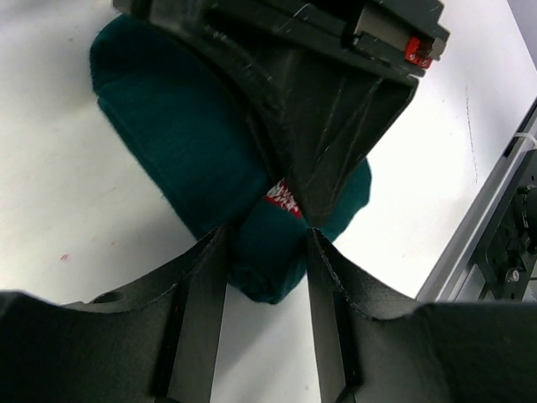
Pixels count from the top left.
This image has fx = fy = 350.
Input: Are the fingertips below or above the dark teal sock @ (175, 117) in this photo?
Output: below
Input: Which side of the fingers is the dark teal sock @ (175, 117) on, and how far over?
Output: 0.044 meters left
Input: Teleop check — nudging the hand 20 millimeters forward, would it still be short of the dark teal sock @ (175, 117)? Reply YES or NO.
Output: YES
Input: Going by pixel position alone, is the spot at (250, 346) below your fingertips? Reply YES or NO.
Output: YES
